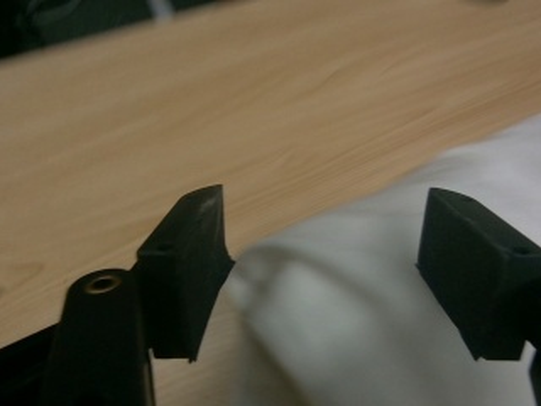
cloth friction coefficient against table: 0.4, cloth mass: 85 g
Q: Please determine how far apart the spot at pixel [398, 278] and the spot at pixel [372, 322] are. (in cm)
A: Approximately 2.6 cm.
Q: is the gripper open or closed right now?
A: The gripper is open, with a wide gap between its two fingers.
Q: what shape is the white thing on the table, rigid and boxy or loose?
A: It's loose and irregular, with soft folds and a rounded edge.
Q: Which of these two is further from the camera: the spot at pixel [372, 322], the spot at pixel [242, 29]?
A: The spot at pixel [242, 29].
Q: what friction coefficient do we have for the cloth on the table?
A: 0.4
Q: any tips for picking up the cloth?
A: Pinch a raised fold between the fingers and lift slowly so it doesn't slip out.
